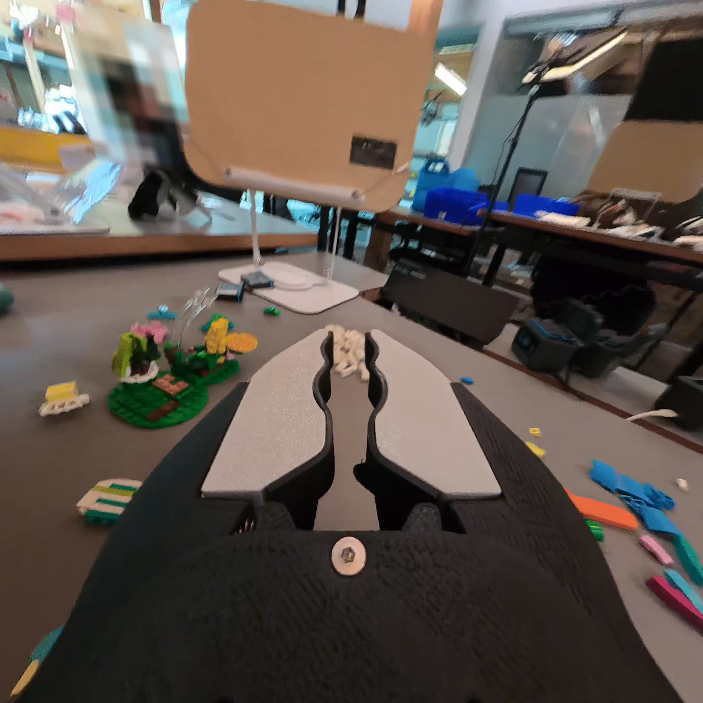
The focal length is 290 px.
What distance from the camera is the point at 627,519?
0.724 ft

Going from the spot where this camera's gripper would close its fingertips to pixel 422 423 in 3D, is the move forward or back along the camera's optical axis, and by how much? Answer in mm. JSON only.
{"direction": "back", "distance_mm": 64}

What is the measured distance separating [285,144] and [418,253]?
2.03 metres

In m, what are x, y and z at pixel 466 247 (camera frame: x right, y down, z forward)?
(0.703, -0.634, 1.801)

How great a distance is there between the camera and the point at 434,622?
0.04 meters

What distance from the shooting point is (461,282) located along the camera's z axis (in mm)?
555

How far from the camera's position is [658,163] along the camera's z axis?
1.08 metres

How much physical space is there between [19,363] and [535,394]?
1.760ft

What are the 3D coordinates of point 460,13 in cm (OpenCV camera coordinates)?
(110.5, -344.0, 300.1)

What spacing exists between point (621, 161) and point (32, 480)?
176.0cm

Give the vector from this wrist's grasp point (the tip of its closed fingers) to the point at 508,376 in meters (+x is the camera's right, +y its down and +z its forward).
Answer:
(0.207, 0.041, 0.245)

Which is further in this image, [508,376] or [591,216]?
[591,216]

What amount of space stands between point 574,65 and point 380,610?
5.784 feet

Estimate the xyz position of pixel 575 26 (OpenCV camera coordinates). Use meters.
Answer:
(2.025, -2.944, 2.672)

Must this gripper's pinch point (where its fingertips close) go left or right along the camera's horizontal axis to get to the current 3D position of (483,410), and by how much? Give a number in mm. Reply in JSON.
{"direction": "right", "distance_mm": 38}

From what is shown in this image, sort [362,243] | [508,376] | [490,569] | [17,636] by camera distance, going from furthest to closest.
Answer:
[362,243] → [508,376] → [17,636] → [490,569]

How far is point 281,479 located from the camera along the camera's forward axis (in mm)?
66

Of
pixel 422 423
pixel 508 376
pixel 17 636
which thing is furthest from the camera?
pixel 508 376

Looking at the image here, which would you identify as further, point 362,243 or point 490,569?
point 362,243

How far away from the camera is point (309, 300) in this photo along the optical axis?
49.5 centimetres

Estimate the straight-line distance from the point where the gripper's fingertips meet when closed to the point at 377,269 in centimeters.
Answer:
304.1

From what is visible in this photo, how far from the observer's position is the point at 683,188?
3.515 feet

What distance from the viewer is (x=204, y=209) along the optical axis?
0.68m

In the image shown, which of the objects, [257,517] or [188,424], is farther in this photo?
[188,424]

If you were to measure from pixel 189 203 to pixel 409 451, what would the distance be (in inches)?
31.01

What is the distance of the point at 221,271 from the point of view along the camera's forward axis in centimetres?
54.1

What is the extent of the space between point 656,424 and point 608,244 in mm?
1319
